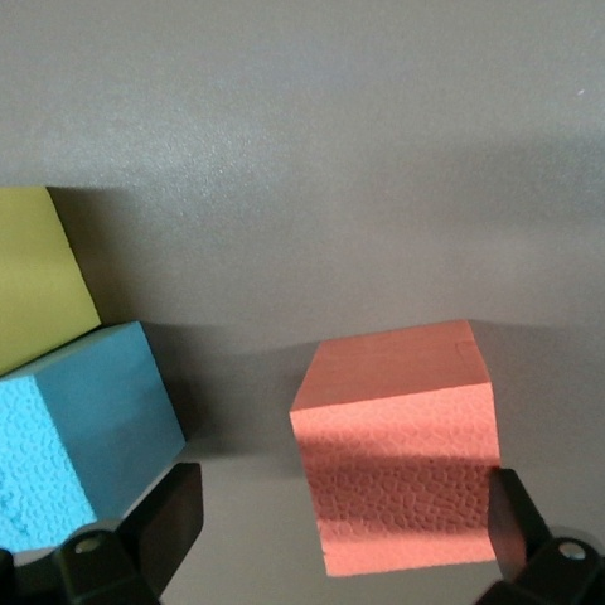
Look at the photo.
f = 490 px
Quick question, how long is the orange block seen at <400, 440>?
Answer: around 0.082 m
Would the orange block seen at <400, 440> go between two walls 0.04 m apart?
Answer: No.
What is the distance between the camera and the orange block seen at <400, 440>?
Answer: Depth: 0.142 m.
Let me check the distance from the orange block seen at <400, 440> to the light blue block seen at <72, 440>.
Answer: They're about 0.105 m apart.
